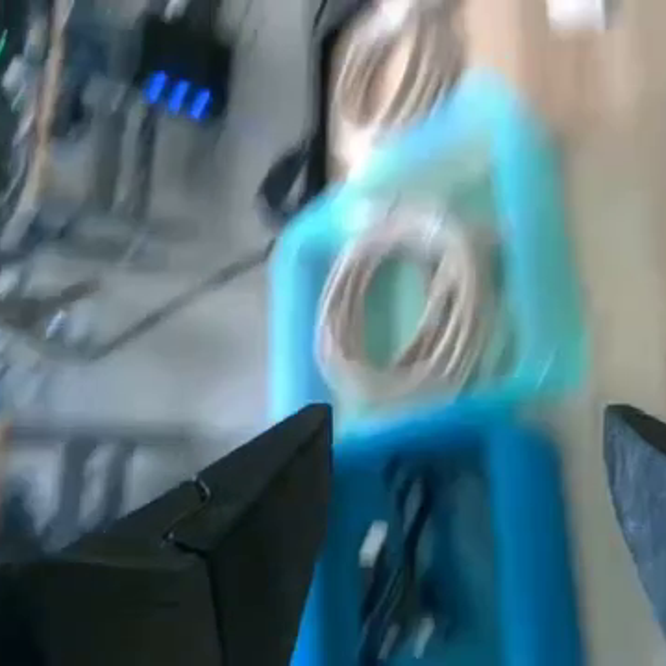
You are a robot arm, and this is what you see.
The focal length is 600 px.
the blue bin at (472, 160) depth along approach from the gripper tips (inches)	14
